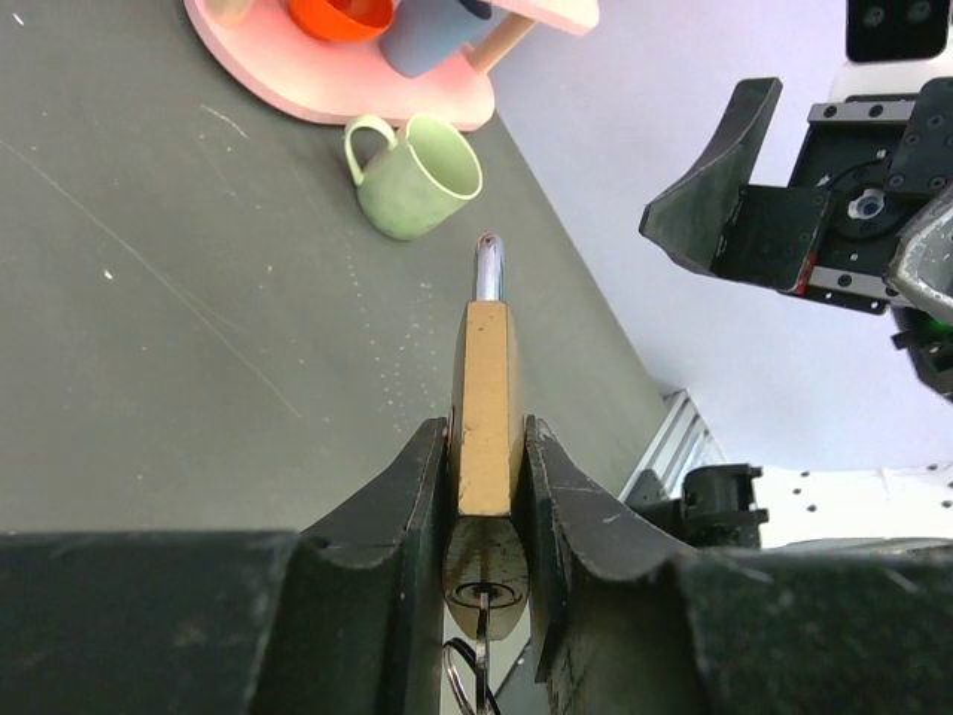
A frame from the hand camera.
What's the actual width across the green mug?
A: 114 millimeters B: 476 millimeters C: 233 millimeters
A

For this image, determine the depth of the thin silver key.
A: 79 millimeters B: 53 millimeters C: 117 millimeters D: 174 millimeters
C

